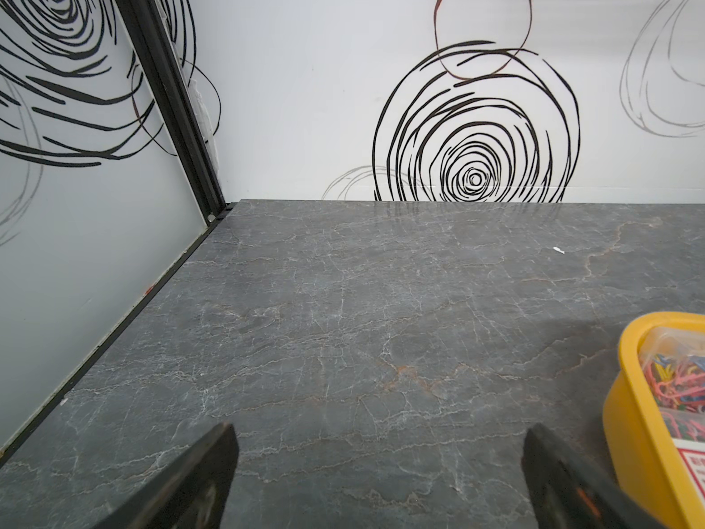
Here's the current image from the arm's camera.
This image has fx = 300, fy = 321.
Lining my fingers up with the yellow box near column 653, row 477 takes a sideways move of thirteen centimetres to the right.
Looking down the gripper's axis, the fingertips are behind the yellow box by two centimetres.
